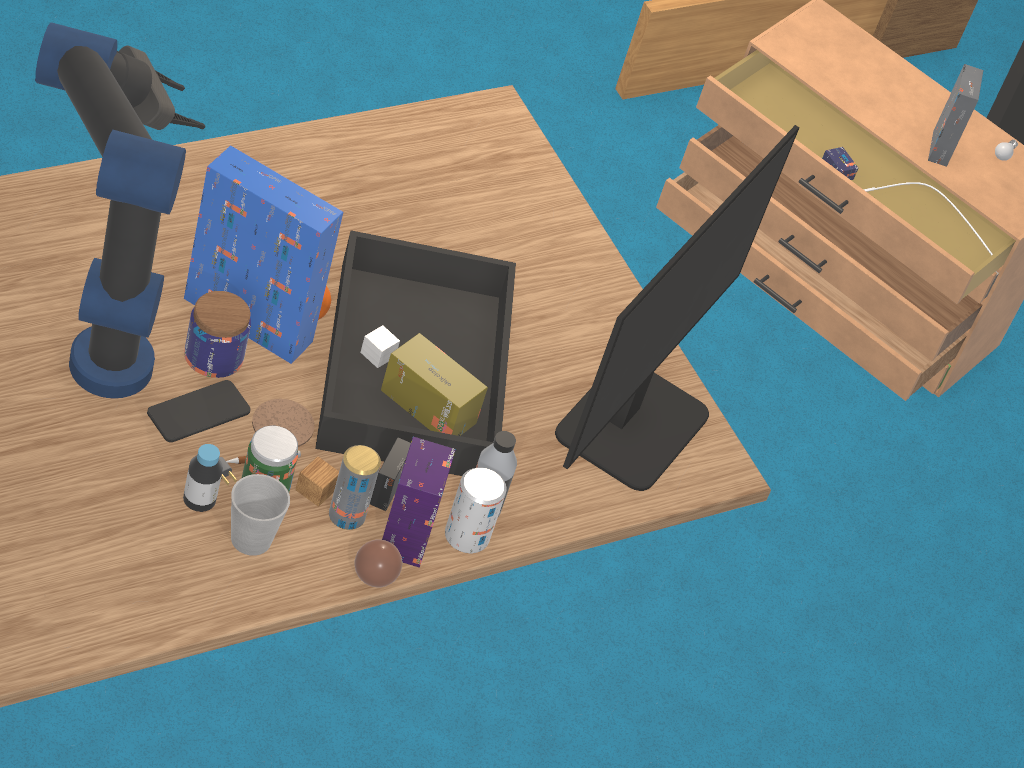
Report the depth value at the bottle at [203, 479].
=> 11.8 feet
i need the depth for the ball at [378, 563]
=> 11.7 feet
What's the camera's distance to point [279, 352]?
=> 12.7 feet
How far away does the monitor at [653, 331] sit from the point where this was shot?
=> 12.0 feet
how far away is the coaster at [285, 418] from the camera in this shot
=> 12.4 feet
